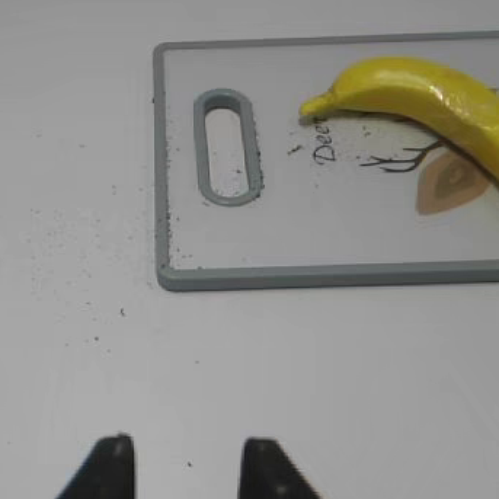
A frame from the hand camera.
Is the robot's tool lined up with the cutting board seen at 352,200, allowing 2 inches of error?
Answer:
Nope.
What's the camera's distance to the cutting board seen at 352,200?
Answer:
17.1 inches.
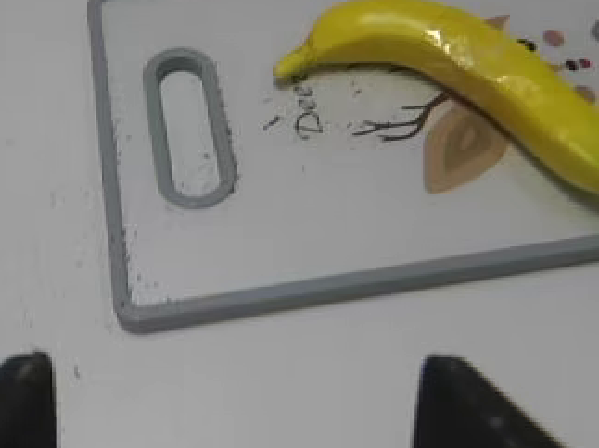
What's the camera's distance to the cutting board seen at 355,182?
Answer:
17.7 inches.
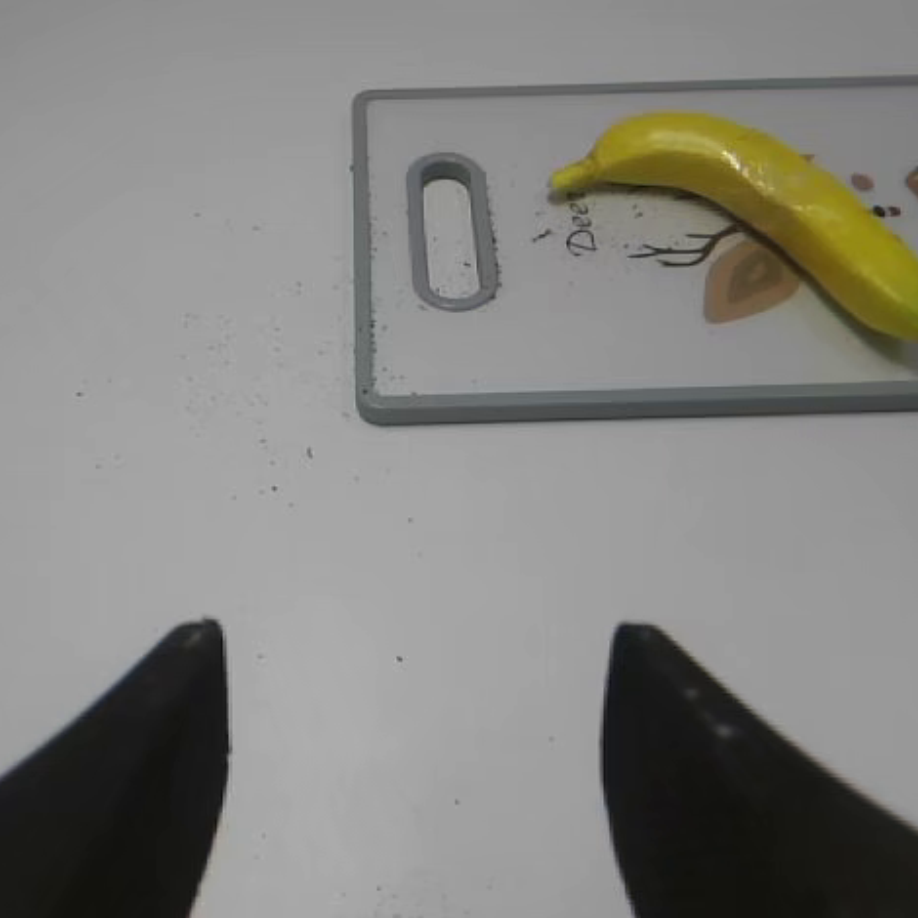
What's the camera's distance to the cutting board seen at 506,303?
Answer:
17.2 inches.
